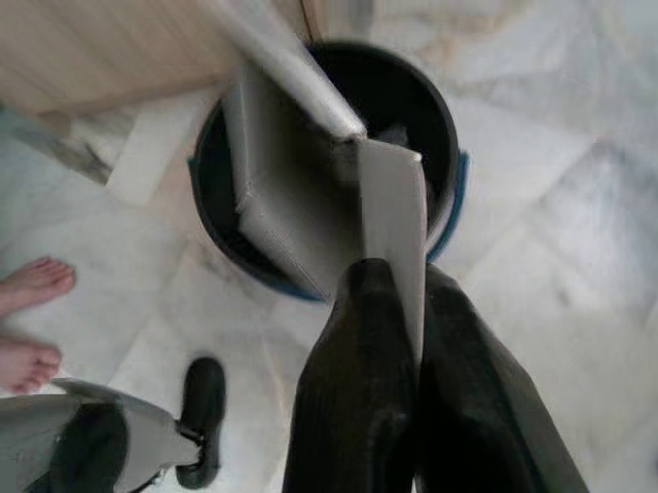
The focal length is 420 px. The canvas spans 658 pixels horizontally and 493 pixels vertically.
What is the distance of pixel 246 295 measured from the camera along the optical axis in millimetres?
716

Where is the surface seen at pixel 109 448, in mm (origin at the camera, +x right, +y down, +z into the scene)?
(-180, 172, 349)

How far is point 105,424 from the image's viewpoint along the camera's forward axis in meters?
0.344

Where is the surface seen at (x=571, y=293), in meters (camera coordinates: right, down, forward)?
(0.391, 0.079, 0.651)

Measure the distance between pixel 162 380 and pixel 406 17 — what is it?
791 millimetres

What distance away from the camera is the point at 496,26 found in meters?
0.751

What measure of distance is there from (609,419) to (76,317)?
0.901 m

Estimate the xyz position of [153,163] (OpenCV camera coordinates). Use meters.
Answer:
(-0.334, -0.156, 0.815)

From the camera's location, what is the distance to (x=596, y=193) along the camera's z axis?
67.3 centimetres

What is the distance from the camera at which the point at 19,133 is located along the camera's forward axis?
0.896 m

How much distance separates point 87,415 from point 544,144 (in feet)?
2.423

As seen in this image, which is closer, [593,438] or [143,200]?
[593,438]

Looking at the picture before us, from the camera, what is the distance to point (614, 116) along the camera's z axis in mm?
693

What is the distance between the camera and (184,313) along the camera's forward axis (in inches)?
28.67

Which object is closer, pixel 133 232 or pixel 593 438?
pixel 593 438

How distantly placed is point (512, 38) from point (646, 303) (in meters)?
0.500

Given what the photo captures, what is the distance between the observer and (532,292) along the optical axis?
25.94 inches

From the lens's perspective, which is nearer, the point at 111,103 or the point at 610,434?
the point at 610,434

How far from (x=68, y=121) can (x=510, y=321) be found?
3.085 ft

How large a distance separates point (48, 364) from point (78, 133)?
0.465 meters

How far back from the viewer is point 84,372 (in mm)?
736
